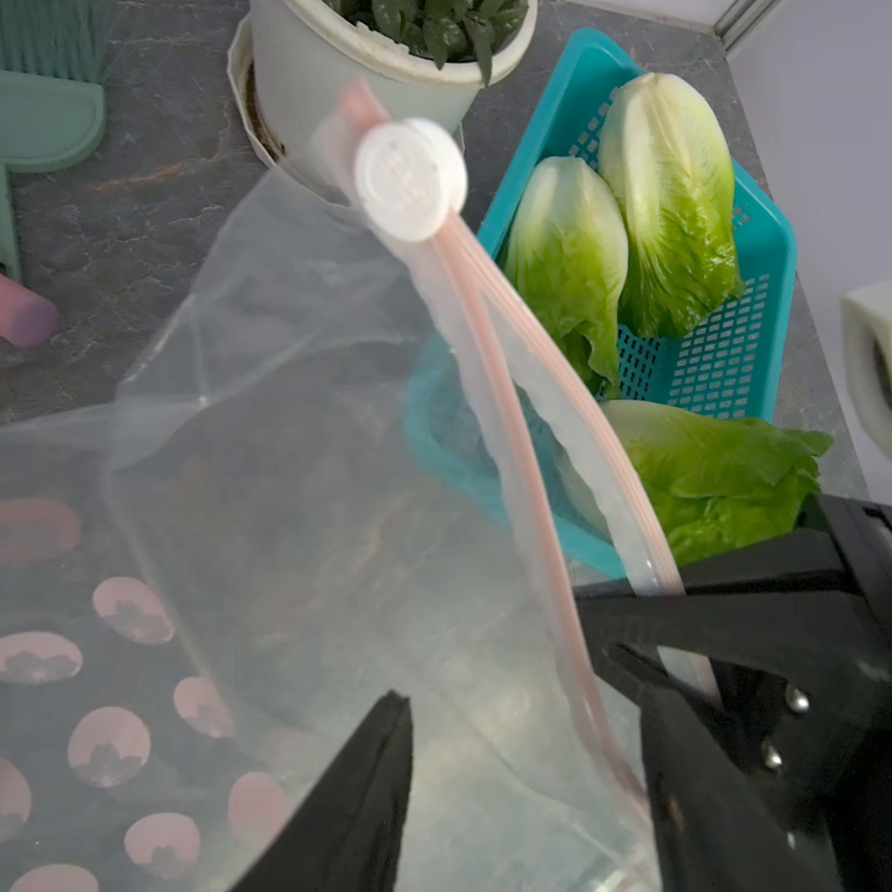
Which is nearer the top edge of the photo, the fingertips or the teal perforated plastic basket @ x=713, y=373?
the teal perforated plastic basket @ x=713, y=373
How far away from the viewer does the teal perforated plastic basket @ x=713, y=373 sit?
~445 mm
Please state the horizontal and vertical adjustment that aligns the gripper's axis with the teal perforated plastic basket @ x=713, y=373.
173 mm right; 64 mm down
